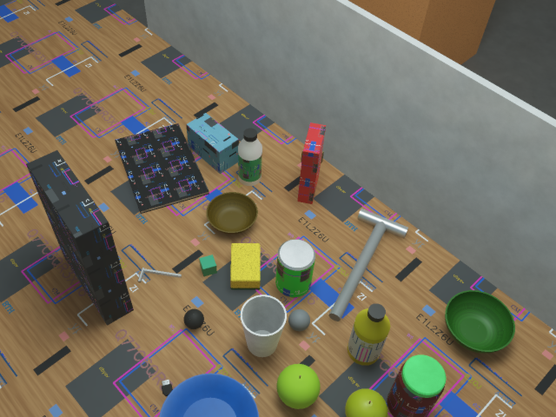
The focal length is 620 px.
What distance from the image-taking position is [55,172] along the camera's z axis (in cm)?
106.3

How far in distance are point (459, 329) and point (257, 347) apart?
407mm

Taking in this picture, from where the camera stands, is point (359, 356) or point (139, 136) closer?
point (359, 356)

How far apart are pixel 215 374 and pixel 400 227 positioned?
20.43 inches

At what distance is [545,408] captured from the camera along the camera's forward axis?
1.152 m

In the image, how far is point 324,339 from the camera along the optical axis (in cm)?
121.7

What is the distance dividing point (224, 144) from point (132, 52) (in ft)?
1.701

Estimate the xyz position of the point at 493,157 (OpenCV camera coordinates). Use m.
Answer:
(0.501, -0.118, 1.460)

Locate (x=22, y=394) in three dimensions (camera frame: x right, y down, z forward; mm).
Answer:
(-470, 342, 1119)

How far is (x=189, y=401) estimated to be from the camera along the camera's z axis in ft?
3.675

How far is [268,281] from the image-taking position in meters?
1.292

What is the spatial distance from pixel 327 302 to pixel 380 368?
16.8cm

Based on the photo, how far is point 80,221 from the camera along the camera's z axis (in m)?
1.001

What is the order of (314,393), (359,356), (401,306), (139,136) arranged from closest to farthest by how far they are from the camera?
(314,393) → (359,356) → (401,306) → (139,136)

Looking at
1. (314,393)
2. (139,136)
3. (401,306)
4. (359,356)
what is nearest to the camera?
(314,393)

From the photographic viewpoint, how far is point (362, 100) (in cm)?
168.4

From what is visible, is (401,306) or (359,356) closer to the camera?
(359,356)

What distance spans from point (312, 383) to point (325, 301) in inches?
8.59

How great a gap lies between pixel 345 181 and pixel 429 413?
0.563 meters

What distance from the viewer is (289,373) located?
1.097 meters

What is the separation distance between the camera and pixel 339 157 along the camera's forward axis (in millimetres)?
1907

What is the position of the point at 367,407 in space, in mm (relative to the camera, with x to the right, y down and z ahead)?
(152, 342, 1067)
